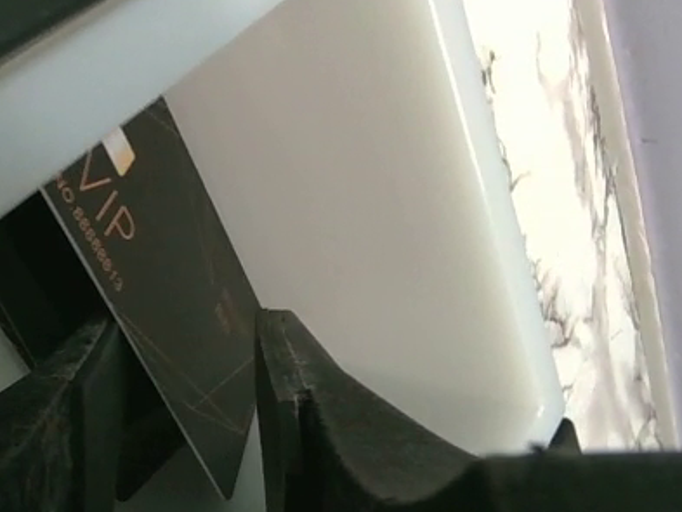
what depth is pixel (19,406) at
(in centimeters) About 9 centimeters from the camera.
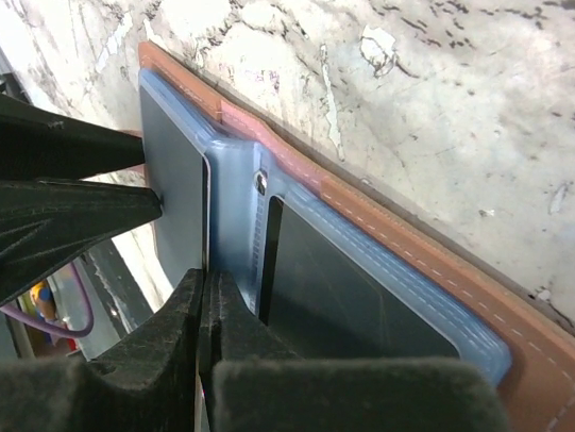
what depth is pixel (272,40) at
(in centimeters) About 11 centimeters from the camera.
